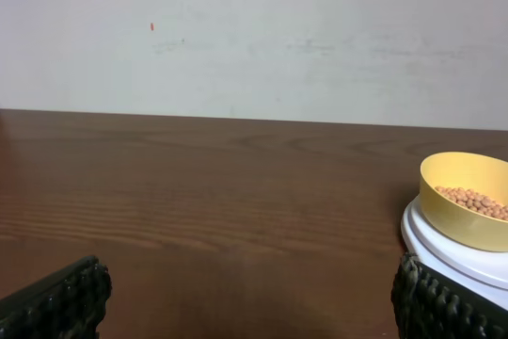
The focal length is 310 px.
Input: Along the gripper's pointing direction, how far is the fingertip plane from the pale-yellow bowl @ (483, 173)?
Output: 229 millimetres.
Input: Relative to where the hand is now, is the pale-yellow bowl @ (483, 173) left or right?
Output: Right.
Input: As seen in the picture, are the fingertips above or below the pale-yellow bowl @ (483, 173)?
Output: Below.
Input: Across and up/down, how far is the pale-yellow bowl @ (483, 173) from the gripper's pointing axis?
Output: Right 253 millimetres, down 79 millimetres.
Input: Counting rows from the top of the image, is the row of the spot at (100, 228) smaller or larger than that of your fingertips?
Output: Smaller.
